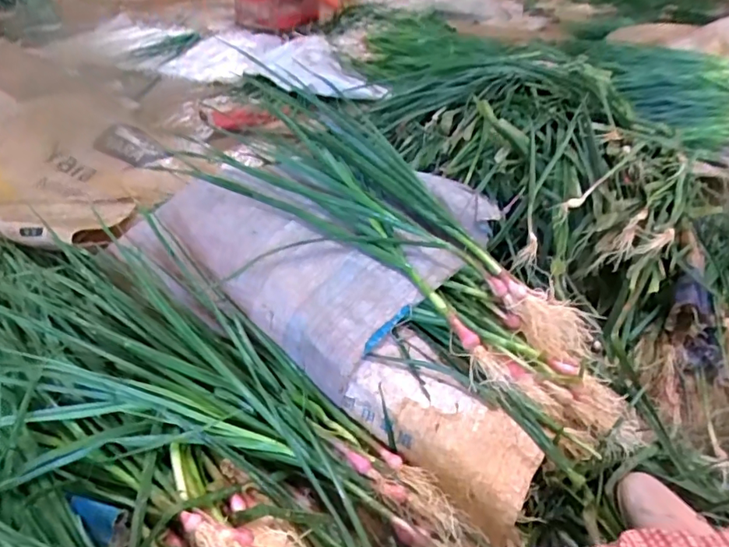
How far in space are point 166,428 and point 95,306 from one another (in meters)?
0.220

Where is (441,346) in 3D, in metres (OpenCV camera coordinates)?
(0.084, 0.080, 0.561)

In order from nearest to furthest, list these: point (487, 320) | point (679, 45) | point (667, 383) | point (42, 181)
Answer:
point (487, 320) < point (667, 383) < point (42, 181) < point (679, 45)

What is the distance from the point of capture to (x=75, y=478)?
44.0 centimetres

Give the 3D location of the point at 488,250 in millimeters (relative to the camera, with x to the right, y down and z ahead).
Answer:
(162, -30, 668)

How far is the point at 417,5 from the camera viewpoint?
2201 millimetres

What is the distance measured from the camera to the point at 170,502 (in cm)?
41.6

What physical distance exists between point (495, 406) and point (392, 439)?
0.352 feet

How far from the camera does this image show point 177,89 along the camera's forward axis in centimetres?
153.7

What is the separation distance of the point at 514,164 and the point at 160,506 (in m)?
0.602

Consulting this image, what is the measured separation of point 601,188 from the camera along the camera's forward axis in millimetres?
698

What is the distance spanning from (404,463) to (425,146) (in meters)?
0.495

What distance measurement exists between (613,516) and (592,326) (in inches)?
9.17

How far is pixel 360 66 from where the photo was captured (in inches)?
63.72

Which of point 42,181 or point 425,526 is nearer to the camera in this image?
point 425,526

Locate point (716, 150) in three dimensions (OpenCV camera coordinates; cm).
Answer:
(84.5, -29.4, 122.7)

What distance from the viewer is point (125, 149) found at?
0.995 meters

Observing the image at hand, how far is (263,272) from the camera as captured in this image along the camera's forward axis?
587 millimetres

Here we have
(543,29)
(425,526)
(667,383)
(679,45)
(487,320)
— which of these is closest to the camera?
(425,526)

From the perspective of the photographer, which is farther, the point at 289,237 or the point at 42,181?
the point at 42,181

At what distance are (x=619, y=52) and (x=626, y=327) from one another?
99.0cm

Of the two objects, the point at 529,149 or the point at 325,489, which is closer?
the point at 325,489

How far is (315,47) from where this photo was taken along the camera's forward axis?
160.1 centimetres
